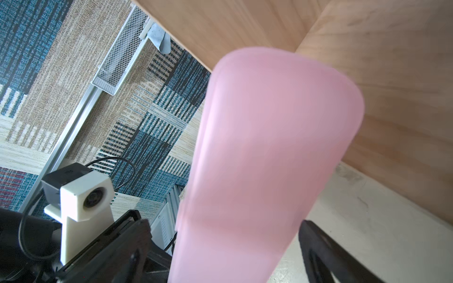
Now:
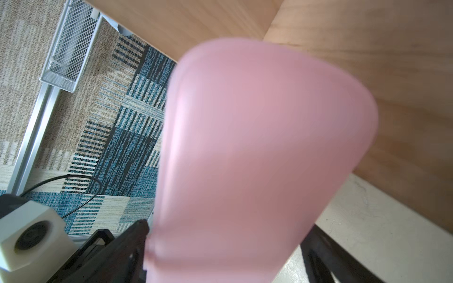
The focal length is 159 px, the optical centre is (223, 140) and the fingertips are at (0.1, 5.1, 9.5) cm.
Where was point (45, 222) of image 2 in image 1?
[103, 189]
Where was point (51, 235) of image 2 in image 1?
[103, 202]
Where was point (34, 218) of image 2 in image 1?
[98, 183]
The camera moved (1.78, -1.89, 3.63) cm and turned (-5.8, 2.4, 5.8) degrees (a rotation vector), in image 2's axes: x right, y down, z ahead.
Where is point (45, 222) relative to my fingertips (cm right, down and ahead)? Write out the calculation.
Same point in image 1: (103, 189)
Lens distortion: small
Without the rotation = (103, 189) rotated by (5.8, -2.4, -5.8) degrees = (101, 185)
Parallax in x = 101 − 45 = 56 px
Pixels from centre = 101 − 223 = -122 px
Depth = (focal length × move right − pixels from centre × move ahead) ÷ parallax = (159 × 1.78 − (-122) × 3.63) ÷ 56 = (283.02 − (-442.86)) ÷ 56 = 725.88 ÷ 56 = 13.0 cm
Right of the camera ≈ -14.6 cm
Down from the camera ≈ 6.3 cm
From the fingertips = (right, down, depth) − fingertips = (-14.6, 6.3, 13.0) − (0.1, 5.1, 9.5) = (-14.7, 1.2, 3.5) cm
Between the fingers? no
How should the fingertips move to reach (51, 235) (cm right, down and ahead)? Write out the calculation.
Same point in image 1: (103, 202)
Lens distortion: small
Without the rotation = (103, 202) rotated by (5.8, -2.4, -5.8) degrees = (103, 198)
Parallax in x = 103 − 51 = 52 px
Pixels from centre = 103 − 223 = -120 px
Depth = (focal length × move right − pixels from centre × move ahead) ÷ parallax = (159 × 1.78 − (-120) × 3.63) ÷ 52 = (283.02 − (-435.6)) ÷ 52 = 718.62 ÷ 52 = 13.8 cm
Right of the camera ≈ -15.0 cm
Down from the camera ≈ 7.7 cm
From the fingertips = (right, down, depth) − fingertips = (-15.0, 7.7, 13.8) − (0.1, 5.1, 9.5) = (-15.1, 2.6, 4.3) cm
Between the fingers? no
